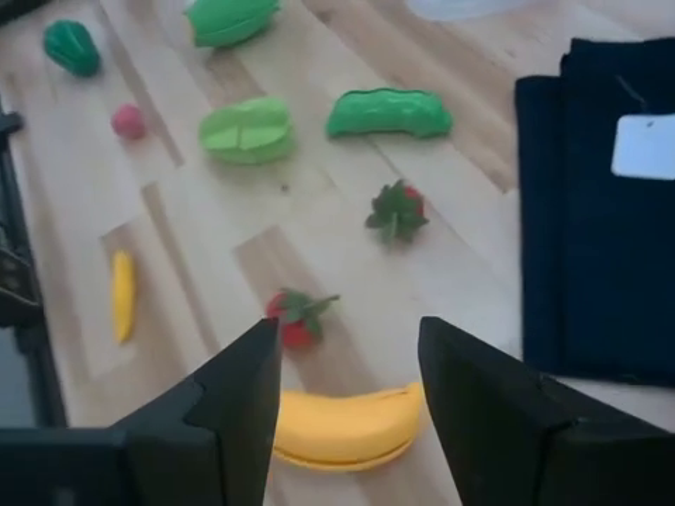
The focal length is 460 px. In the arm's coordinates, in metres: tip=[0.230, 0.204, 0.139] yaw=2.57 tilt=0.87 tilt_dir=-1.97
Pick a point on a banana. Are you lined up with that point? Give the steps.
Banana: pixel (342, 425)
Where the gripper would land if it went straight down: (383, 419)
Error right in the picture ≈ -0.020 m
Error up in the picture ≈ -0.002 m
Picture right, in the arm's axes = (cos(yaw), sin(yaw)) = (cos(2.57), sin(2.57)) = (-0.841, 0.541)
Picture up, in the arm's axes = (-sin(yaw), cos(yaw)) = (-0.541, -0.841)
Move = error right × picture right + error up × picture up = -0.020 × (-0.841, 0.541) + (-0.002) × (-0.541, -0.841) = (0.018, -0.009) m
Goal = tip + move = (0.230, 0.204) + (0.018, -0.009) = (0.248, 0.195) m
Length of the move = √(0.018² + (-0.009)²) = 0.02012 m
Lined up (within 0.02 m)? 0.02012 ≥ 0.02, so no
